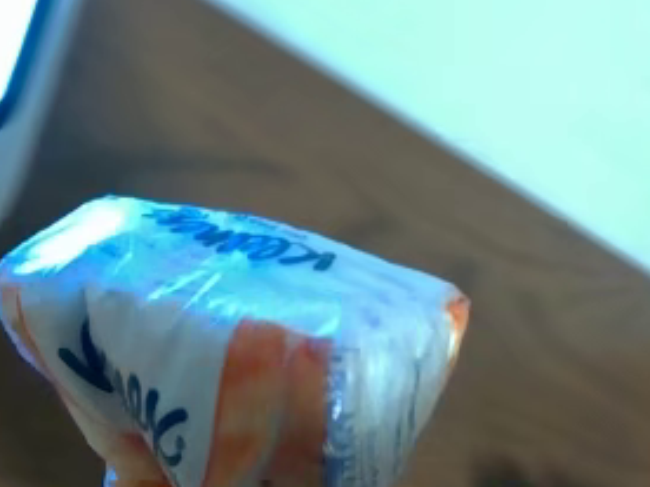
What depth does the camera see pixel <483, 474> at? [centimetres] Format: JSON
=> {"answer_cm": 42.6}
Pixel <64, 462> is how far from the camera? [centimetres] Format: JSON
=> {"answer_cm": 26.3}
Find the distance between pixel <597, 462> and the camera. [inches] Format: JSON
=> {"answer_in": 20.1}
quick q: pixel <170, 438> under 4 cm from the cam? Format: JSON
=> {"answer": false}
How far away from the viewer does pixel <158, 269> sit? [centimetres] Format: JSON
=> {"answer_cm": 8.4}
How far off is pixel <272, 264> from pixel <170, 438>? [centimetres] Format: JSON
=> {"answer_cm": 2.3}
